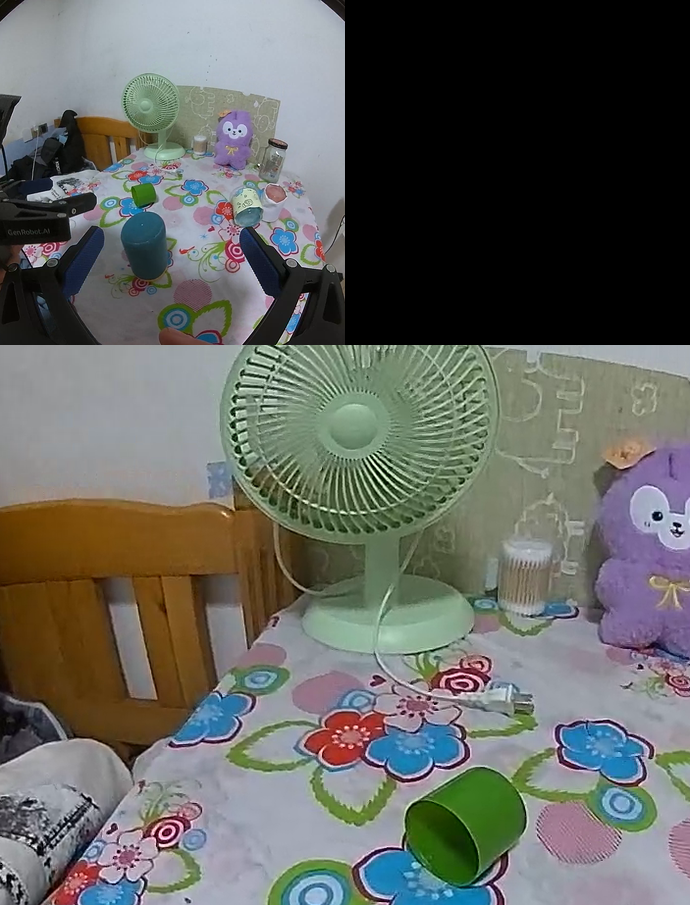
please estimate depth for the green fan seen at (365,446)
Measure in cm.

About 44.7 cm.

Compute the depth of the purple plush toy seen at (663,544) in camera coordinates. Measure in cm.

About 51.8 cm.

Report the point-to-point distance between the small green cup seen at (468,823) and the wooden headboard seen at (109,593). Measure in cm.

About 68.8 cm.

Which is nearer to the camera, would you say: the small green cup seen at (468,823) or the wooden headboard seen at (109,593)?

The small green cup.

Which is further into the scene, pixel (386,437) or pixel (333,619)?

Pixel (333,619).

Report the depth value at pixel (485,758). Measure in cm.

About 40.5 cm.

i need the depth for pixel (380,589)
Measure in cm.

About 59.9 cm.

closer one? pixel (148,512) / pixel (83,884)

Pixel (83,884).

